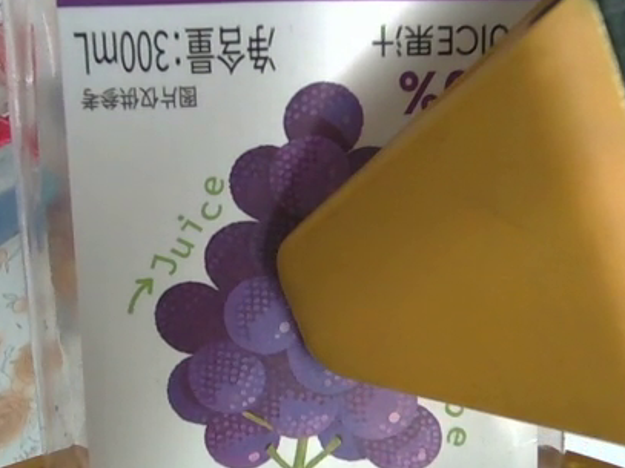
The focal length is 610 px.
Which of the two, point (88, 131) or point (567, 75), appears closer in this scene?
point (567, 75)

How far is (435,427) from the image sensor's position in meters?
0.07

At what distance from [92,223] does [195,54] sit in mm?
21

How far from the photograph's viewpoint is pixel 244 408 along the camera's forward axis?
6.7 centimetres

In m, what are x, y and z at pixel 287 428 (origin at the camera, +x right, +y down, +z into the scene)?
(-0.003, 0.022, 0.067)

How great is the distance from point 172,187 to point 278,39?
0.02 m

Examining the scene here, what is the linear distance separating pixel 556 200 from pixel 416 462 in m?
0.04

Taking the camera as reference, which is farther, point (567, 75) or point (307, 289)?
point (307, 289)

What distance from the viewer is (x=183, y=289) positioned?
65mm

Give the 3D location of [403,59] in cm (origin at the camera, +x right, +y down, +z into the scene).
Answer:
(0.9, -1.8, 6.4)

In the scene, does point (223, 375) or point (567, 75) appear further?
point (223, 375)

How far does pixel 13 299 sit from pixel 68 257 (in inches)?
13.51

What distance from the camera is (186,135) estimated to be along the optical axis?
0.06 m

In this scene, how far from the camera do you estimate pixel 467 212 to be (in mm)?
49

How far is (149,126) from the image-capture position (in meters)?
0.06

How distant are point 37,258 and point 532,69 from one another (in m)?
0.05

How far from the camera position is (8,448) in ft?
1.29

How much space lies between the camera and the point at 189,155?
64mm

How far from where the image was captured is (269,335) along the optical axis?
0.07 meters

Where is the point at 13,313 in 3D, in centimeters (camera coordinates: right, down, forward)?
(-18.6, 5.0, 37.0)

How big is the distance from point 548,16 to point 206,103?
35mm
